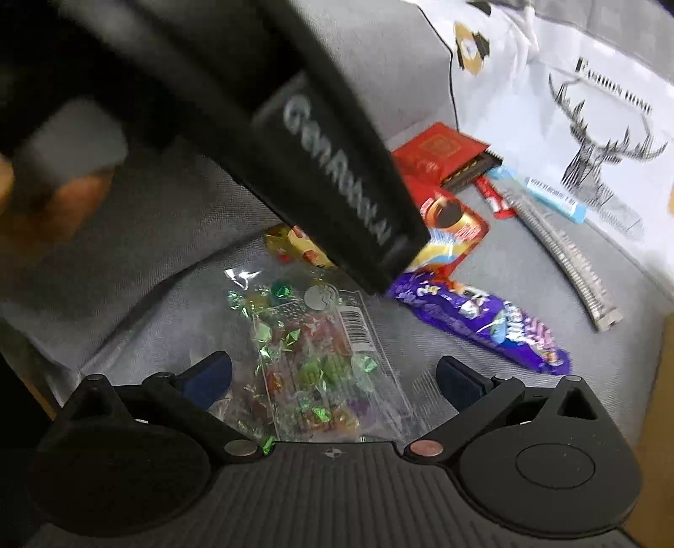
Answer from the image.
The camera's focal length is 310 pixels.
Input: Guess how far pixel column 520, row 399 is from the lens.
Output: 2.9 in
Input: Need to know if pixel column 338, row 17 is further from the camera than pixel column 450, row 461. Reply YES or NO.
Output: YES
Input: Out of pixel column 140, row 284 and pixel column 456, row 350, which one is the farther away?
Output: Pixel column 140, row 284
